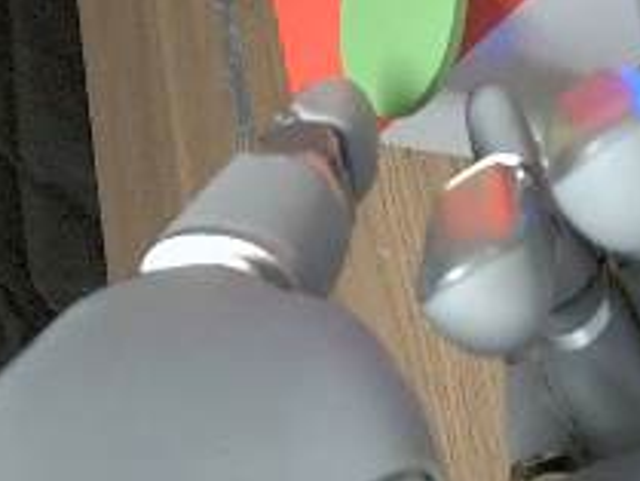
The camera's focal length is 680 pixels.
distance between point (114,87) and the green coin located at (405,4) (centimetres) ... 50.7
the green coin located at (405,4) z distance from camera (centimetres) ... 15.9
direct distance point (252,133)–point (234,127) (centimetres) ... 2.4
point (7,41) or point (234,93) in front ... point (234,93)
